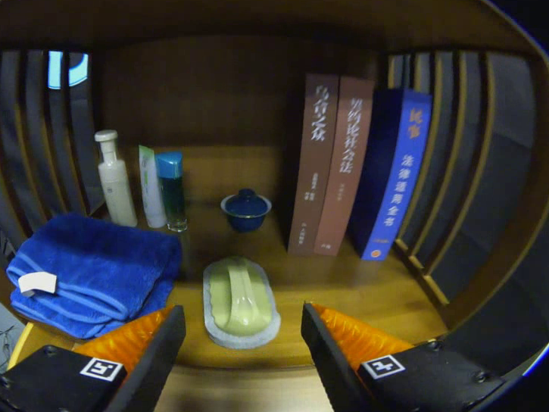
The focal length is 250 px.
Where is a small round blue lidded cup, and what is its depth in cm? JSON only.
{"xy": [246, 210], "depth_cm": 35.6}
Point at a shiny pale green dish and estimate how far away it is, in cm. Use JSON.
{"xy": [240, 298], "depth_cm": 20.9}
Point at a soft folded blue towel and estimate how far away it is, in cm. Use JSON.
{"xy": [95, 273], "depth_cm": 21.1}
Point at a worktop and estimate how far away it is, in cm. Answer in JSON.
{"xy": [360, 292], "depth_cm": 26.6}
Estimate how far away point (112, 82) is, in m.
0.354
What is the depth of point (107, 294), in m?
0.190
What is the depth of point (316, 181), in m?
0.277
